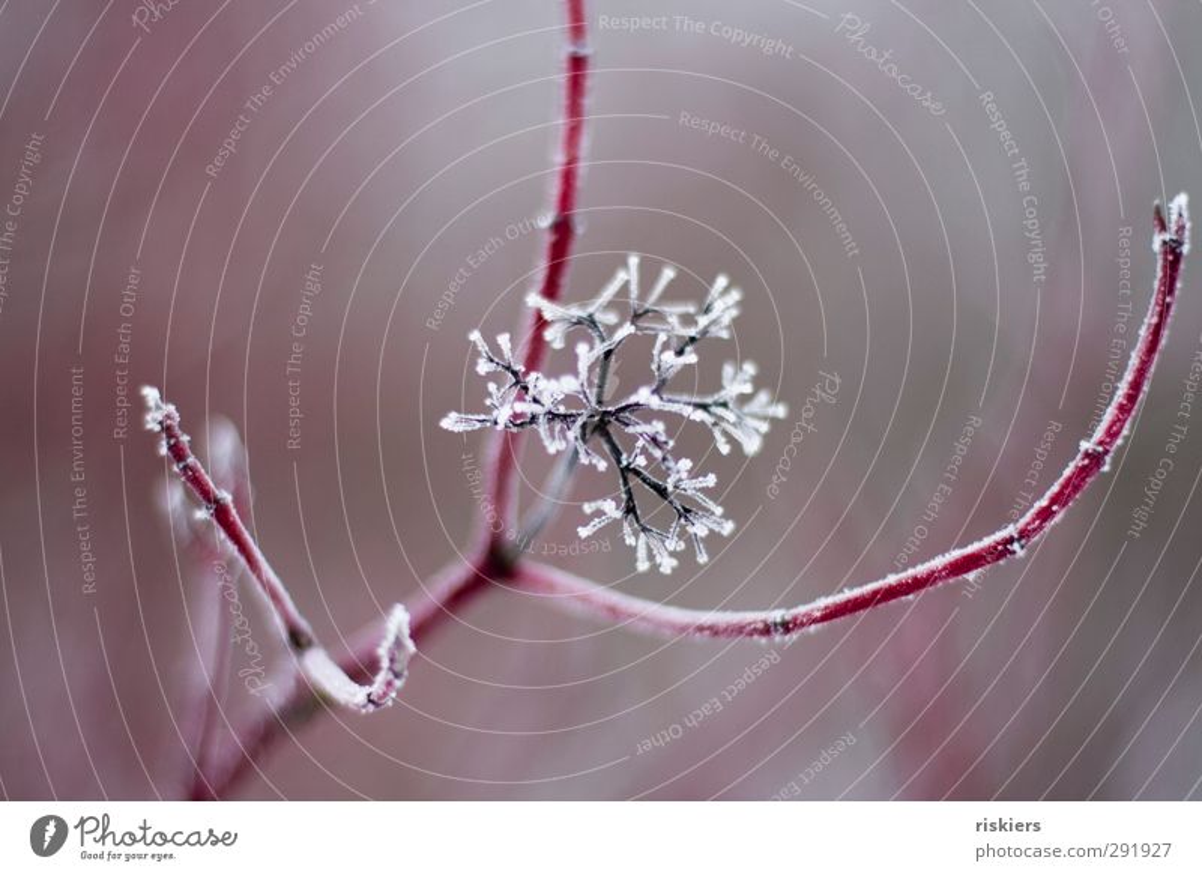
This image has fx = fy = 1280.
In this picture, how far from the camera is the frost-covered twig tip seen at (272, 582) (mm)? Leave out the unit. 184
